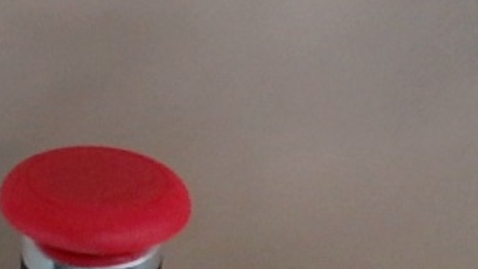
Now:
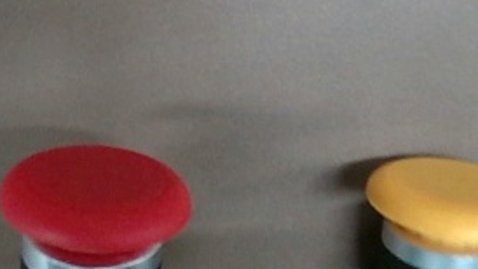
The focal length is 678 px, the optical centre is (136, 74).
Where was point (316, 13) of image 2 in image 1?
out of view
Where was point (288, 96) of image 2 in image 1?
out of view
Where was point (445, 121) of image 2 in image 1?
out of view
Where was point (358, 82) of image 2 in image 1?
out of view
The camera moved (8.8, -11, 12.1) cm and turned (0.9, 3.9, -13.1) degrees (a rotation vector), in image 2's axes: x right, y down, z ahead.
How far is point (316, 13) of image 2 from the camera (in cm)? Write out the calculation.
Same point in image 1: out of view, so can't triangulate
Depth by eye ≈ 17.5 cm
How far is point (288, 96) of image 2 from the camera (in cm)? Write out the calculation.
Same point in image 1: out of view, so can't triangulate
Depth by eye ≈ 18.0 cm
